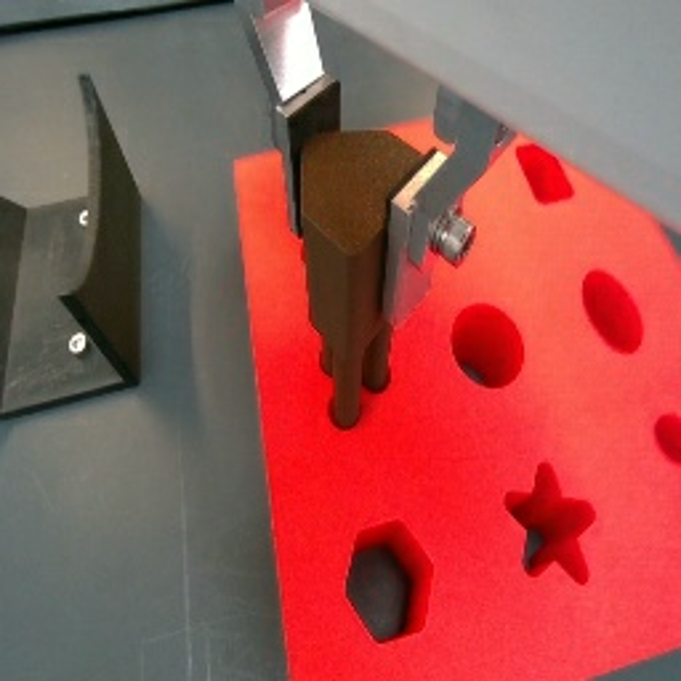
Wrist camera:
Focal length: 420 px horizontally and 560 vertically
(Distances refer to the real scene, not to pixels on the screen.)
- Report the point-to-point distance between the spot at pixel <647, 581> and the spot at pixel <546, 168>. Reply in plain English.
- Taking depth into account, the spot at pixel <647, 581> and the spot at pixel <546, 168> are 7.1 inches apart.
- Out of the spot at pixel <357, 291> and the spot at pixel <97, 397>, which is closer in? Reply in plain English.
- Of the spot at pixel <357, 291> and the spot at pixel <97, 397>, the shallower in depth is the spot at pixel <357, 291>.
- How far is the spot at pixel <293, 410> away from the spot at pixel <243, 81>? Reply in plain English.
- The spot at pixel <243, 81> lies at a distance from the spot at pixel <293, 410> of about 10.0 inches.
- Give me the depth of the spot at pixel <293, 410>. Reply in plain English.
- From the look of it, the spot at pixel <293, 410> is 7.4 inches from the camera.
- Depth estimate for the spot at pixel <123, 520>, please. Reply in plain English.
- From the lens, the spot at pixel <123, 520> is about 8.7 inches away.
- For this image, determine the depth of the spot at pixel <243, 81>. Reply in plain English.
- The spot at pixel <243, 81> appears at a camera distance of 13.7 inches.
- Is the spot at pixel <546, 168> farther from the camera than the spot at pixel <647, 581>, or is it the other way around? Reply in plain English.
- Comparing the spot at pixel <647, 581> and the spot at pixel <546, 168>, the more distant object is the spot at pixel <546, 168>.
